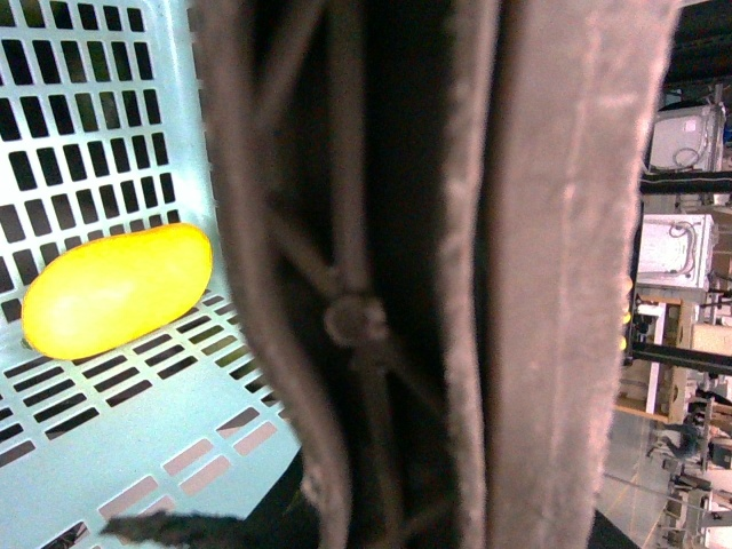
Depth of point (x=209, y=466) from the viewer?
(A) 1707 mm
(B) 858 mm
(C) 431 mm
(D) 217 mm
(D)
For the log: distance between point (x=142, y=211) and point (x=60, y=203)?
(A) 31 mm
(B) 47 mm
(B)
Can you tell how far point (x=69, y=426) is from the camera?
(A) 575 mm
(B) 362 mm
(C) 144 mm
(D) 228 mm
(D)
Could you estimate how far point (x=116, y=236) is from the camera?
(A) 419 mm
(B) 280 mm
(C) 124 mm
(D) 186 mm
(B)
